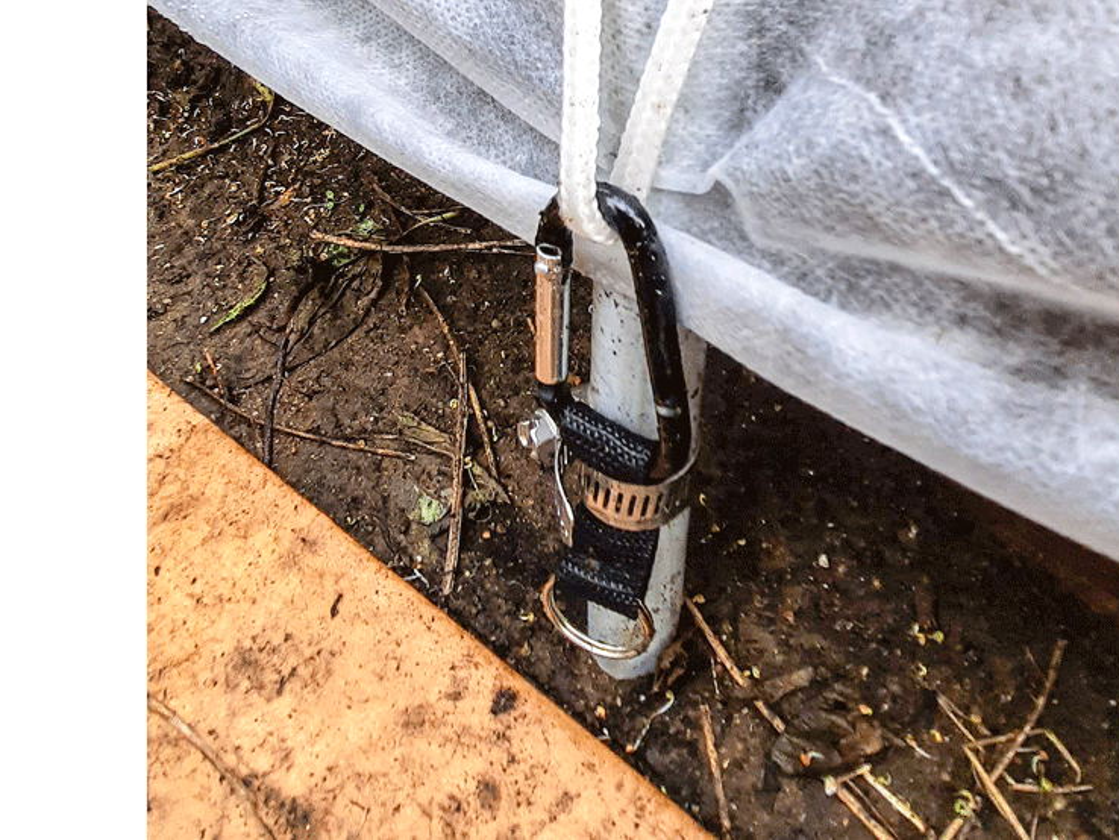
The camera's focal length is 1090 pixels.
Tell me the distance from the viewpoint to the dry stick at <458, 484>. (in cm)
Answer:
Approximately 28.5 centimetres.
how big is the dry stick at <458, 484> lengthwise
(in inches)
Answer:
Looks like 2.4 inches.
